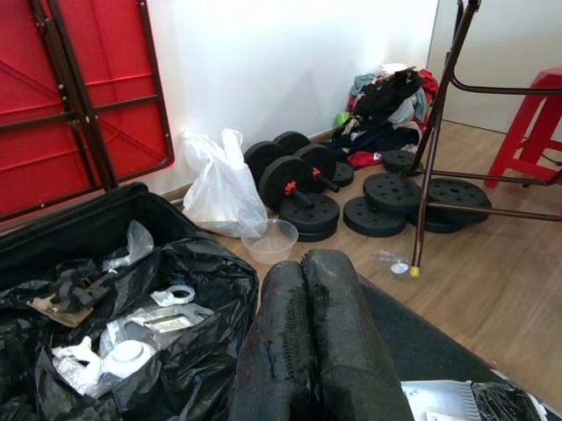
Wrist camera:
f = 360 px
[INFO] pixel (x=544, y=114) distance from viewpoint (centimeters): 138.0
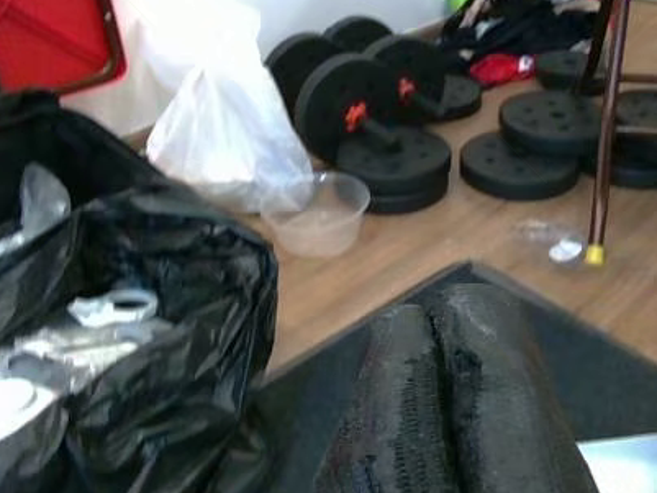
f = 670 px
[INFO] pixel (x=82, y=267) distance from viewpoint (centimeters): 76.9
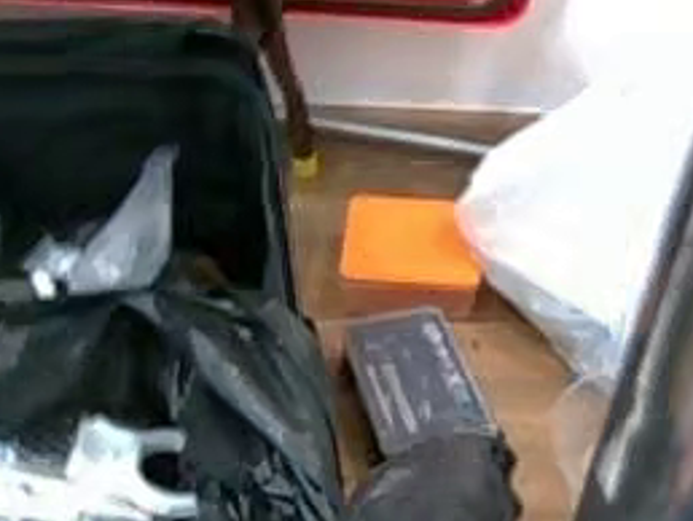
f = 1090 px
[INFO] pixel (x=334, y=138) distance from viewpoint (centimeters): 111.8
